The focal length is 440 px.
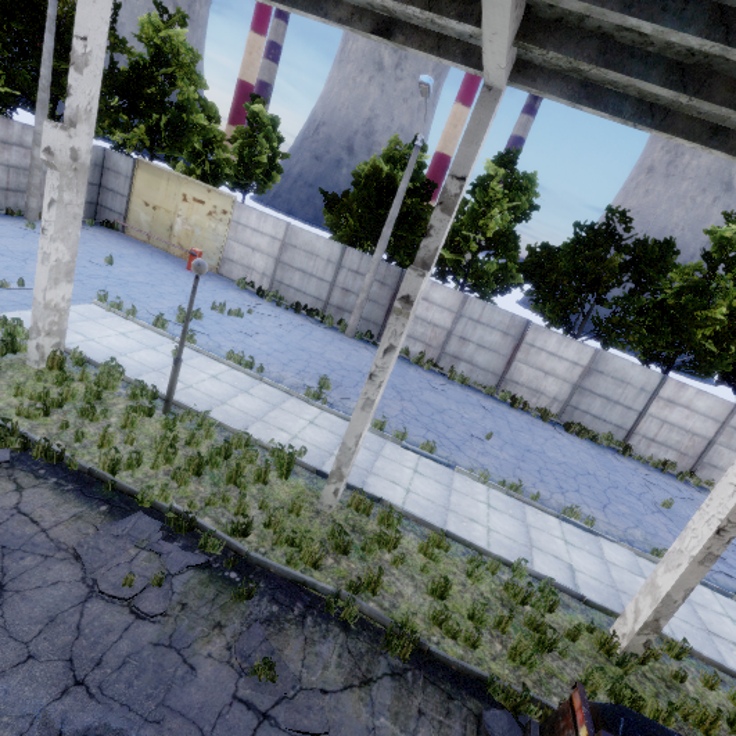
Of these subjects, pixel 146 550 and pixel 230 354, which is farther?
pixel 230 354

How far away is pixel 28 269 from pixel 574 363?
2081cm

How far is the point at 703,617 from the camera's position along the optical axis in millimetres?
9705

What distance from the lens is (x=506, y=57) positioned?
5.46 metres

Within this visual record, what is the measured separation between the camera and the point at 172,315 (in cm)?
1529

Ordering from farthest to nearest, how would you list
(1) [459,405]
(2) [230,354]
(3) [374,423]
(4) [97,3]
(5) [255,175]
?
(5) [255,175]
(1) [459,405]
(2) [230,354]
(3) [374,423]
(4) [97,3]

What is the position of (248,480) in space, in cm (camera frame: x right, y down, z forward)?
(-231, 220, 861)

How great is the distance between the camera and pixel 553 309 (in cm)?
2071

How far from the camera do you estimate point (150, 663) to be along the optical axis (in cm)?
499

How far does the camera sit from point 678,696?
24.0ft

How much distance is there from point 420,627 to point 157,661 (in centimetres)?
373

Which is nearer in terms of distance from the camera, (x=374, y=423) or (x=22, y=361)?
(x=22, y=361)

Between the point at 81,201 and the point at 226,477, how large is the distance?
621 centimetres

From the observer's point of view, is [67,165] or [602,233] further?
[602,233]

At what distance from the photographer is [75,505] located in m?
6.65

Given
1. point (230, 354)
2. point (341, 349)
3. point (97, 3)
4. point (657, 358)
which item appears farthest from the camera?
point (657, 358)

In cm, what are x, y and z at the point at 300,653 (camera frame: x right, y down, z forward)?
(-88, 374, 571)

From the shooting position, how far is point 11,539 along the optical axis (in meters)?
5.79

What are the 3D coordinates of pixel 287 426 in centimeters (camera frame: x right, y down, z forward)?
(-200, 148, 1109)

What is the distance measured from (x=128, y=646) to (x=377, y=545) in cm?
397

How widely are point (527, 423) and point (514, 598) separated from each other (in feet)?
36.9

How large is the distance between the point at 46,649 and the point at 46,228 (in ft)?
24.5

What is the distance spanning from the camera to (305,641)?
590cm
